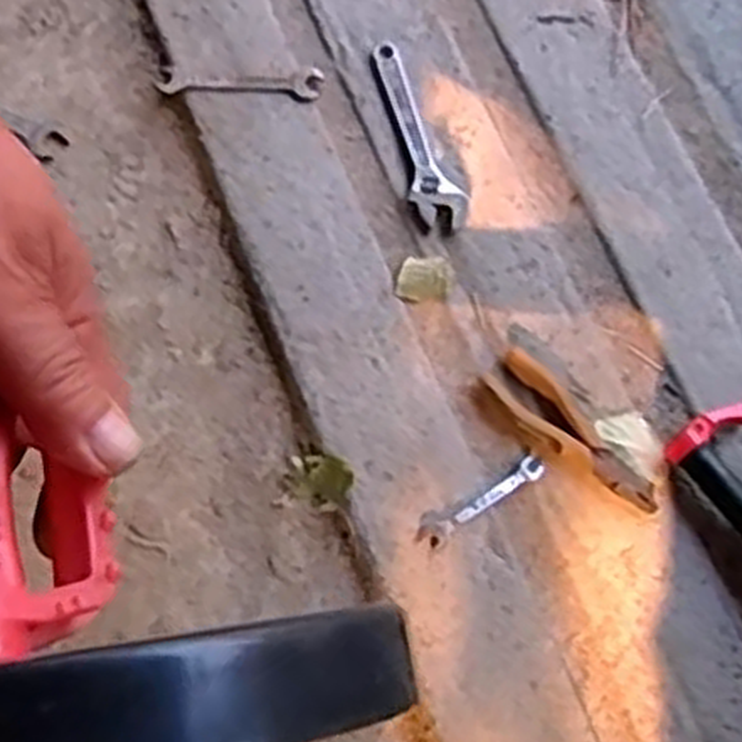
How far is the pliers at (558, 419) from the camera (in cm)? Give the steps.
Edge pixels: (490, 370), (653, 511)
Real size parallel to the image plane ≈ 17.7 cm
Apparent size = √((653 − 490)² + (511 − 370)²) = 216 px
Focal length ≈ 1060 px
Depth = focal length × real size / apparent size = 1060 × 17.7 / 216 = 86.9 cm
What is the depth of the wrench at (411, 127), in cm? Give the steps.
Edge pixels: (372, 52), (457, 232)
Real size parallel to the image plane ≈ 18.4 cm
Apparent size = √((457 − 372)² + (232 − 52)²) = 199 px
Depth = focal length × real size / apparent size = 1060 × 18.4 / 199 = 98.0 cm
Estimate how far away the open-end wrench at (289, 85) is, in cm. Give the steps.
Edge pixels: (154, 83), (322, 83)
Real size parallel to the image plane ≈ 15.6 cm
Apparent size = 322 − 154 = 168 px
Depth = focal length × real size / apparent size = 1060 × 15.6 / 168 = 98.4 cm
